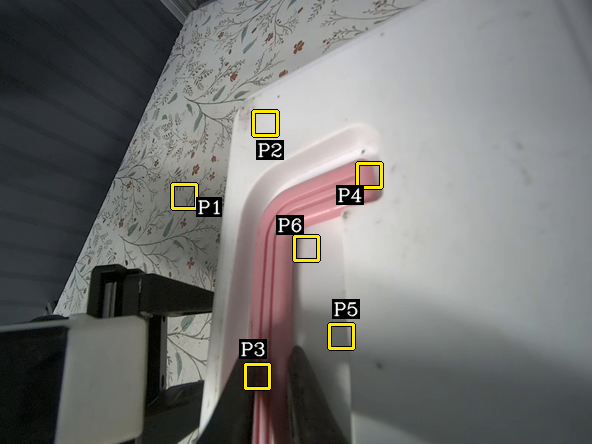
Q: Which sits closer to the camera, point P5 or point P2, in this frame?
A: Point P5
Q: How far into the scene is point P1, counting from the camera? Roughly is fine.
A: About 369 mm
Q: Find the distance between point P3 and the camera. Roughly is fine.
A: About 89 mm
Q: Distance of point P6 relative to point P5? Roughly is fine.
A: About 32 mm
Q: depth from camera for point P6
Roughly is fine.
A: About 103 mm
